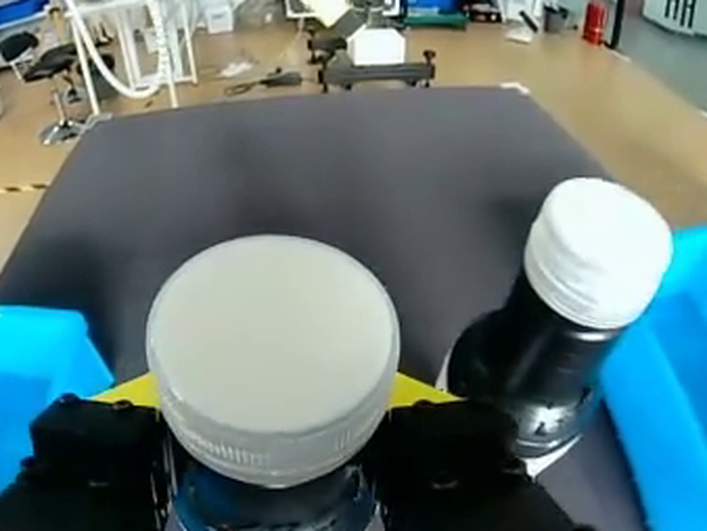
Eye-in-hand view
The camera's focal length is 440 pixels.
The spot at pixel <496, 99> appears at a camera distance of 613 millimeters.
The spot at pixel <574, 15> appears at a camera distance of 3825 millimeters.
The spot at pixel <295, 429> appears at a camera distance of 64 millimeters.
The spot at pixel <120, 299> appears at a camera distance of 325 millimeters.
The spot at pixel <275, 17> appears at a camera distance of 3595 millimeters.
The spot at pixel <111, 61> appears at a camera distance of 2312 millimeters.
